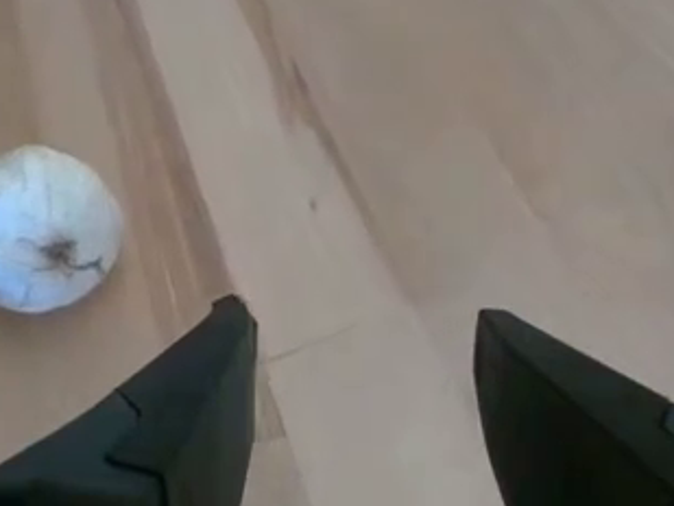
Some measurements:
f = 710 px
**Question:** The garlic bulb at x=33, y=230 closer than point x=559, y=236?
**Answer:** yep

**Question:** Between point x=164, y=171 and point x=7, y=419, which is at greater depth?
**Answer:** point x=164, y=171

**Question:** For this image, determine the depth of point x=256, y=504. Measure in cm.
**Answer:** approx. 18.3 centimeters

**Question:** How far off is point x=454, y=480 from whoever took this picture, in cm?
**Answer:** approx. 18.4 centimeters

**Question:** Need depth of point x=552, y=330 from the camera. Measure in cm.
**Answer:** approx. 20.2 centimeters

